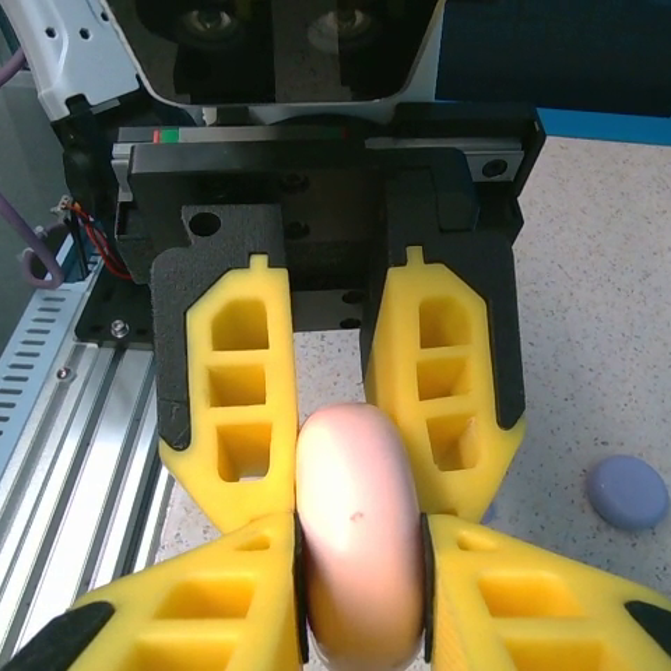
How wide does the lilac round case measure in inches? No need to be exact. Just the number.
2
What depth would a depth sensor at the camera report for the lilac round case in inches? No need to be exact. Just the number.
14
